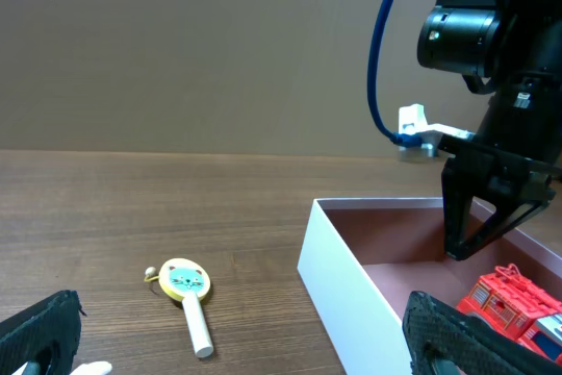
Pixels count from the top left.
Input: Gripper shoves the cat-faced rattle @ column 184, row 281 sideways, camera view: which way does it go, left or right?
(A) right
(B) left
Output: B
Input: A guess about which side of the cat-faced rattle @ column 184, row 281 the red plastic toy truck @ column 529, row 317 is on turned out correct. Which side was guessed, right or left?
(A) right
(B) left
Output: A
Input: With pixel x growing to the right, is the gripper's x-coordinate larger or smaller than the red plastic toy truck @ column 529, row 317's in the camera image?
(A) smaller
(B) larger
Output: A
